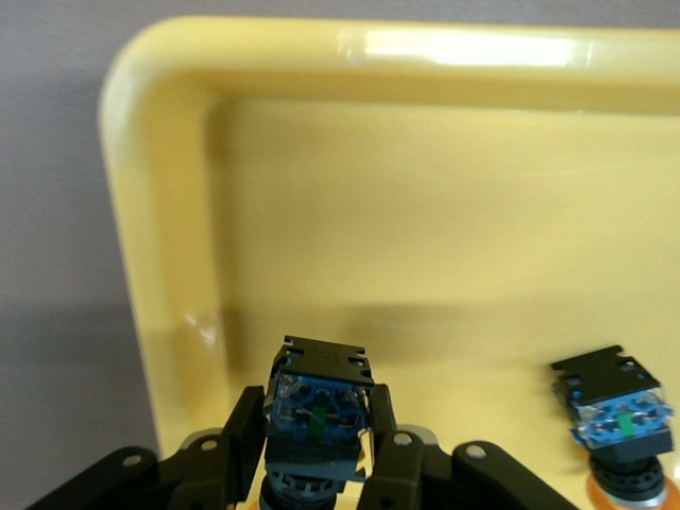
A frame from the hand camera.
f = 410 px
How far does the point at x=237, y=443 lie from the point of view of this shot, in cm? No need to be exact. 12
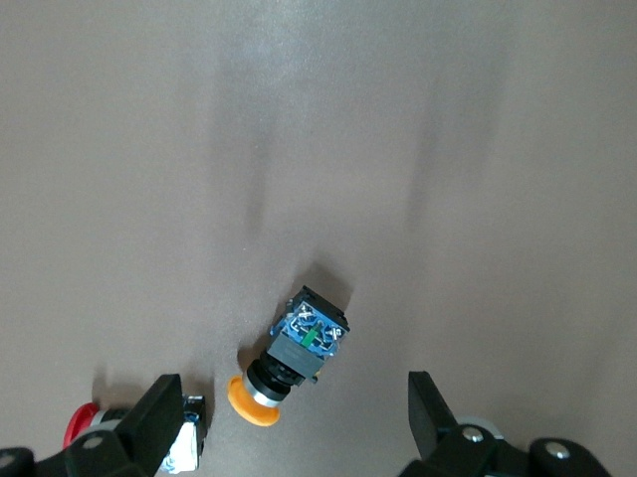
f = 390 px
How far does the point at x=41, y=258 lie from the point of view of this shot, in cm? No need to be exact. 23
